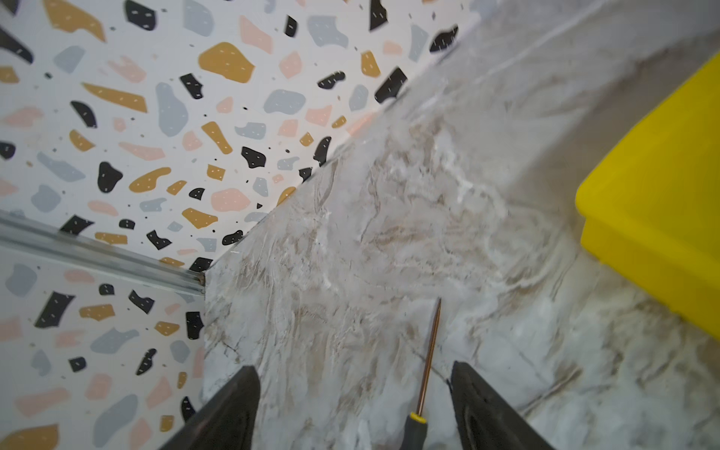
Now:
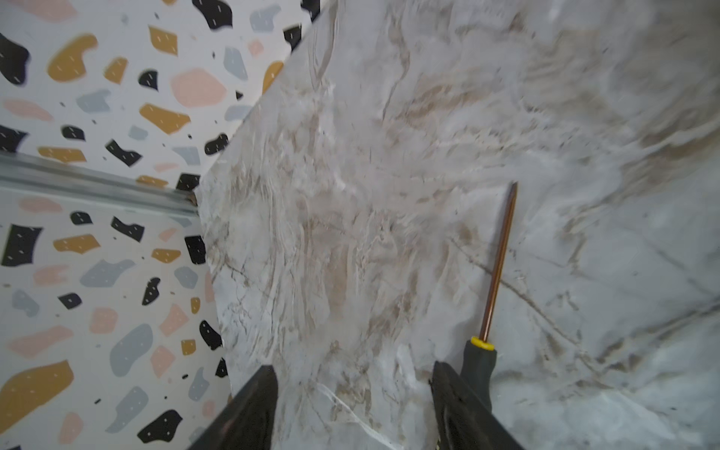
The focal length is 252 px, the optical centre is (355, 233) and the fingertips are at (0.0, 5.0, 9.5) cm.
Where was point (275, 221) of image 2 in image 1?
[272, 306]
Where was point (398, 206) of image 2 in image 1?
[367, 305]
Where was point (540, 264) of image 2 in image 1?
[456, 357]
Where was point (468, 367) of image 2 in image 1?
[407, 438]
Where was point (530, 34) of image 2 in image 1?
[448, 208]
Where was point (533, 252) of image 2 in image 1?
[451, 348]
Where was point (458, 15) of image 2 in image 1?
[409, 187]
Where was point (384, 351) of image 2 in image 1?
[348, 427]
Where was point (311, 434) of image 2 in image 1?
out of view
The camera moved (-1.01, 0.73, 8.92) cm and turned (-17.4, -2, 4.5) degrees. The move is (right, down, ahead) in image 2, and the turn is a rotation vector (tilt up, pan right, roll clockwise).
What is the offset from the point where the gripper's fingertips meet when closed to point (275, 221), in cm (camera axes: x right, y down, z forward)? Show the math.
In image 1: (272, 306)
Lens distortion: small, but non-square pixels can throw off triangulation
Depth by eye ~ 30.6 cm
Right of the camera ~ -9.8 cm
Down from the camera ~ -1.3 cm
From the fingertips = (right, down, depth) - fingertips = (-9.8, -1.3, 30.6) - (0.0, 5.0, 9.5) = (-9.8, -6.3, 21.1) cm
Between the fingers? no
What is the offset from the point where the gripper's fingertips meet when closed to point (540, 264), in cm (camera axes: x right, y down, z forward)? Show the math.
In image 1: (456, 357)
Lens distortion: small
With the camera's turn undone = (456, 357) rotated by (17.4, 2, -4.5) degrees = (463, 265)
Disparity in x = 463 - 540 = -77 px
Pixels from centre = 463 - 355 = 108 px
Depth = (focal length * move right - pixels from centre * move ahead) / disparity = (252 * (-1.01) - 108 * 8.92) / (-77) = (-254.52 - 963.36) / (-77) = -1217.88 / (-77) = 15.8 cm
Right of the camera = (x - centre x) * depth / focal length = (540 - 355) * 15.8 / 252 = 11.6 cm
Down from the camera = (y - centre y) * depth / focal length = (264 - 233) * 15.8 / 252 = 1.9 cm
From the fingertips = (right, down, depth) - fingertips = (11.6, 1.9, 15.8) - (0.0, 5.0, 9.5) = (11.6, -3.1, 6.3) cm
Between the fingers? no
